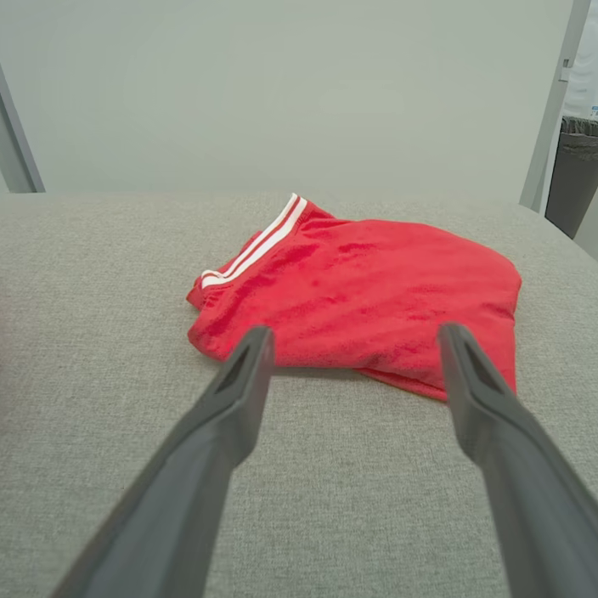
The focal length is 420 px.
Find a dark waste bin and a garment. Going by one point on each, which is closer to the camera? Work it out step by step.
Dark waste bin: pixel (592, 141), depth ≈ 114.3 cm
Garment: pixel (354, 285), depth ≈ 27.7 cm
Comparison: 27.7 < 114.3
Closer: garment
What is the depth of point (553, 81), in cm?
68.7
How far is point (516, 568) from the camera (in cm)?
6.3
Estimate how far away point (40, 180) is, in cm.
77.3
